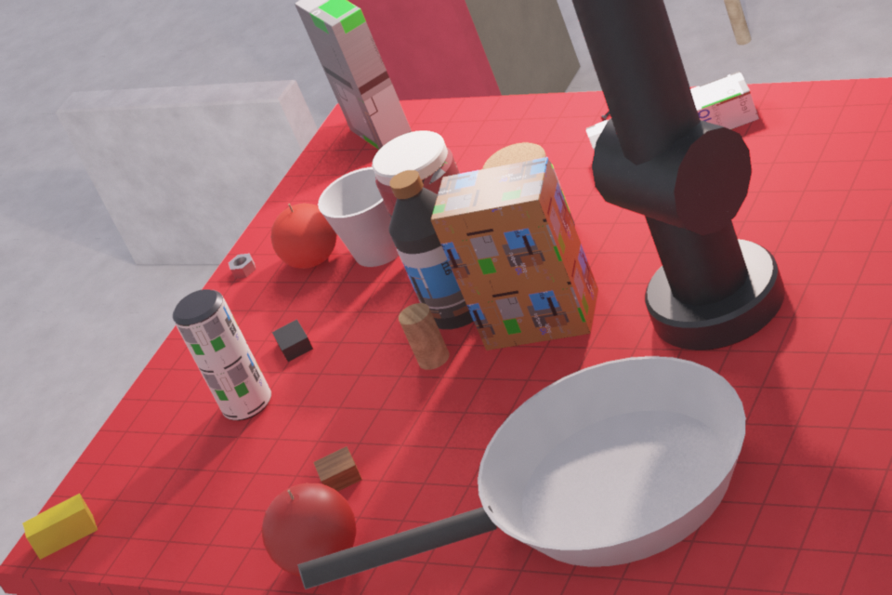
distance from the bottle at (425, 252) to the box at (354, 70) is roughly 38 cm
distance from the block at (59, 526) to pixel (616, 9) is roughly 74 cm
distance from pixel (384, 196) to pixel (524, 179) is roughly 22 cm
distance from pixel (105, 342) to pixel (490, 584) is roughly 217 cm
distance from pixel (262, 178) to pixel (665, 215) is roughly 194 cm
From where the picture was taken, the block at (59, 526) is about 208 cm away.
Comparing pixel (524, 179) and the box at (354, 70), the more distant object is the box at (354, 70).
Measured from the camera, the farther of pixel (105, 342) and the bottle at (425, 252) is pixel (105, 342).
